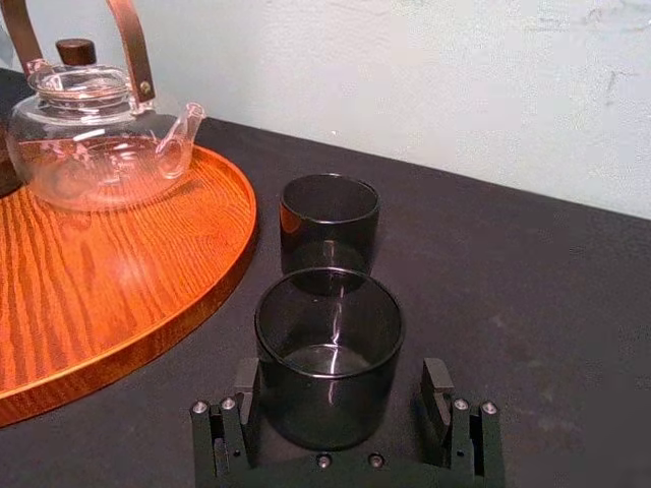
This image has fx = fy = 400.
Measured in 3D, the distance from the large round orange-brown wooden tray at (x=123, y=295) to the black tabletop at (x=529, y=295) is 27.5 centimeters.
From the spot at (x=430, y=393) to the spot at (x=547, y=343) it is 12.2 centimeters.
Of the spot at (x=279, y=146) and the spot at (x=547, y=343), the shallower in depth is the spot at (x=547, y=343).
Measured from the camera, the black tabletop at (x=529, y=295) is 27.8 centimeters away.
The spot at (x=296, y=115) has a depth from the camera of 50.0 centimeters.
